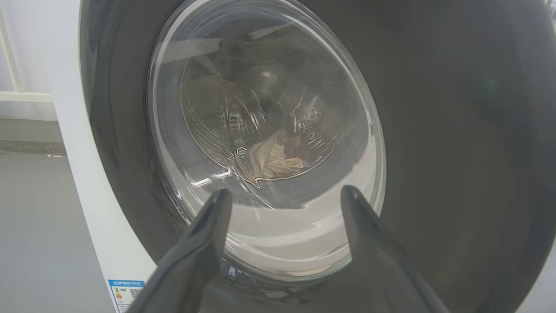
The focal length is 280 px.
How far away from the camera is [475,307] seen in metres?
0.159

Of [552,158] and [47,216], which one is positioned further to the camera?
[47,216]

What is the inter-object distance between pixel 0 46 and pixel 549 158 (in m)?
1.483

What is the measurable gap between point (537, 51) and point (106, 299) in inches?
31.23

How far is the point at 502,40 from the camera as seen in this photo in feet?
0.370

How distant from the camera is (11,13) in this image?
0.924m

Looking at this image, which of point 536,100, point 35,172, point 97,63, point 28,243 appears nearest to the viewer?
point 536,100

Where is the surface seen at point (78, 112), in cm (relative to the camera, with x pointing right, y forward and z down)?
(-26.5, 36.9, -5.9)

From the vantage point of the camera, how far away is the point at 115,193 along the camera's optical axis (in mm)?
384

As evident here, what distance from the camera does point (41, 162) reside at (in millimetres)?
1132

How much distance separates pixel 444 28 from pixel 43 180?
131.1cm

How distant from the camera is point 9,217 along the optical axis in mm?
834

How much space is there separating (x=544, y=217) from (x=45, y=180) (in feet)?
4.384

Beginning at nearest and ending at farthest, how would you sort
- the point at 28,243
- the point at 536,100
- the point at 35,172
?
1. the point at 536,100
2. the point at 28,243
3. the point at 35,172

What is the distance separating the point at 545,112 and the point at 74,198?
1.149 m

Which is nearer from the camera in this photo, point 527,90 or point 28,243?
point 527,90

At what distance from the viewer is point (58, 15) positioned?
1.014 ft

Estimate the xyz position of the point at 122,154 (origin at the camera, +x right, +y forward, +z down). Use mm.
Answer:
(-194, 350, -3)

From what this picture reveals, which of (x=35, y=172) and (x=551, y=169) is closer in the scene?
(x=551, y=169)

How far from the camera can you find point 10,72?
1022 mm

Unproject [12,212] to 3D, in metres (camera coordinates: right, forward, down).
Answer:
(-0.820, 0.855, 0.174)

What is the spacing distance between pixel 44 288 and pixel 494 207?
0.859 meters

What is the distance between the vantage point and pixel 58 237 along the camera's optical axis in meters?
0.781
